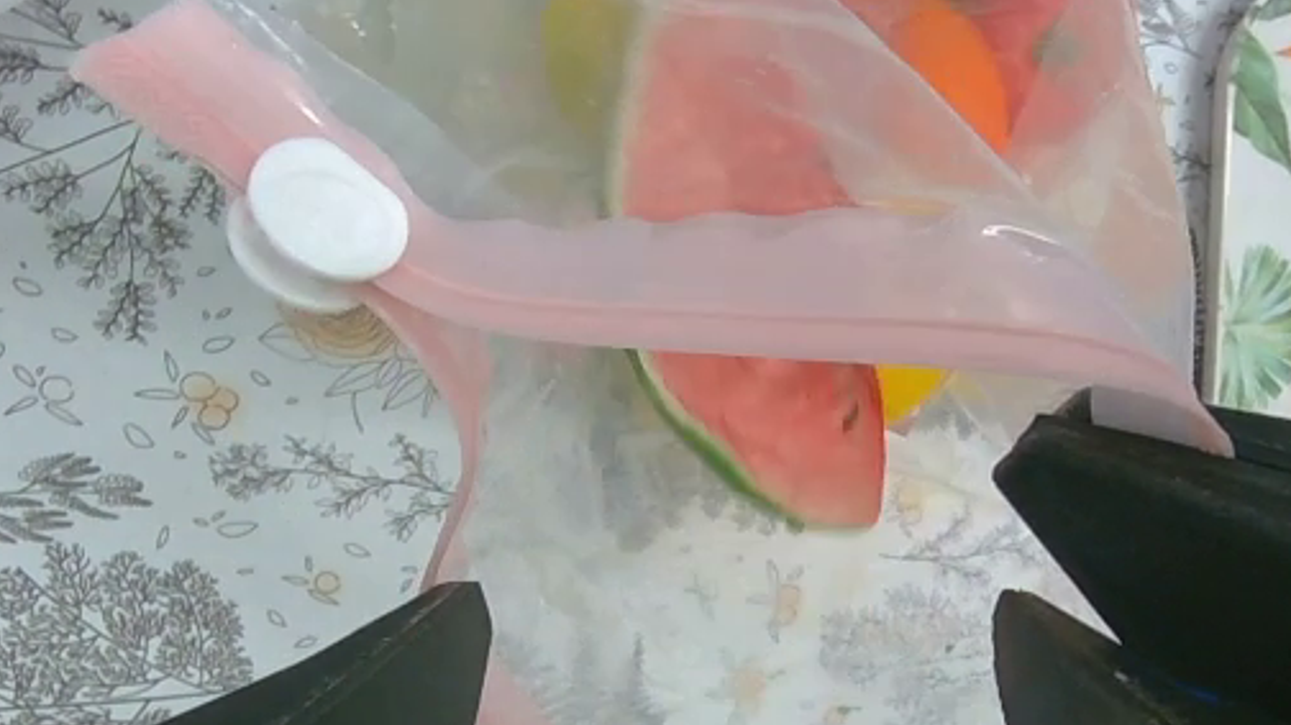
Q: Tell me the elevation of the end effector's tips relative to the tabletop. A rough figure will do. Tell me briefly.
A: I'd estimate 203 millimetres.
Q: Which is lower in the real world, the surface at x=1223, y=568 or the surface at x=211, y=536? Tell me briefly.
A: It's the surface at x=211, y=536.
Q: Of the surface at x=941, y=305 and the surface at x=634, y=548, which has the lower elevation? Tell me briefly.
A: It's the surface at x=634, y=548.
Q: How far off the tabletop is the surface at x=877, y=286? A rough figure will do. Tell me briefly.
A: Its height is 248 millimetres.
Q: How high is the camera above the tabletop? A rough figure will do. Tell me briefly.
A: The camera is at 335 millimetres.
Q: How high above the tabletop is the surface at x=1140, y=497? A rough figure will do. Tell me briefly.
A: Its height is 255 millimetres.
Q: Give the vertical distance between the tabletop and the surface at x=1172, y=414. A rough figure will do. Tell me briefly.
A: It's 254 millimetres up.
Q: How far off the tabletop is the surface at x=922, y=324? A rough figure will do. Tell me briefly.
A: It's 251 millimetres up.
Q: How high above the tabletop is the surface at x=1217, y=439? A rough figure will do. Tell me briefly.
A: Its height is 257 millimetres.
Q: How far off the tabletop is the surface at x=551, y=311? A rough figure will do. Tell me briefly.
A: Its height is 228 millimetres.
